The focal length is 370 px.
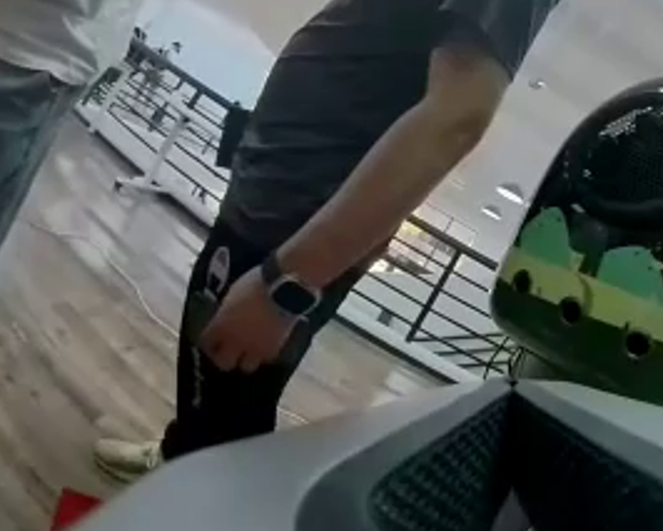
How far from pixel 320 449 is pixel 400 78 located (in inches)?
17.50

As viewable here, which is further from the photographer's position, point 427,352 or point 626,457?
point 427,352

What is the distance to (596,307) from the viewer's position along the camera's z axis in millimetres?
305

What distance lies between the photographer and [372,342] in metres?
2.965

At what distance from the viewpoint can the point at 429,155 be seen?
39.1 cm

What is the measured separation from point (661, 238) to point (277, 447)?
0.362 meters

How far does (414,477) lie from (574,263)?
34.5 centimetres

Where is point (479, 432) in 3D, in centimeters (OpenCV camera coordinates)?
(3.4, 4.4, 9.1)

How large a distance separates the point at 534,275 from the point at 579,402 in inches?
13.24

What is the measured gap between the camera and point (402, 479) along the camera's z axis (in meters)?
0.074

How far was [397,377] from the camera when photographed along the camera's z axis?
2.583m

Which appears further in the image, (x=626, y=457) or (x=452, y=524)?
(x=452, y=524)

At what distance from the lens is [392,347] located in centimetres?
292.8

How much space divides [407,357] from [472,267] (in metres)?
0.879

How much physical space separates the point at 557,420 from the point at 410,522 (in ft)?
0.134

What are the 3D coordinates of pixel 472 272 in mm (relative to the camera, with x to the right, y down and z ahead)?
(1110, 82, 2944)

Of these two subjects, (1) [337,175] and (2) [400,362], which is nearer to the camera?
(1) [337,175]

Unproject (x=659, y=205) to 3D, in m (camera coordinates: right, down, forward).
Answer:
(0.303, -0.049, 0.261)

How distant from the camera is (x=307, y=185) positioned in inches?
19.71

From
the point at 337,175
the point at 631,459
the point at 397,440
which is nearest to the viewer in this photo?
the point at 631,459

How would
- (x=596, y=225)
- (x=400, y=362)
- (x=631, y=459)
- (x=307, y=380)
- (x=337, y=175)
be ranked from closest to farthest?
(x=631, y=459) → (x=596, y=225) → (x=337, y=175) → (x=307, y=380) → (x=400, y=362)

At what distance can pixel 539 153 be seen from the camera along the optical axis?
125.18 inches

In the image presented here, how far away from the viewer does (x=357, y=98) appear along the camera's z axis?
0.458 metres
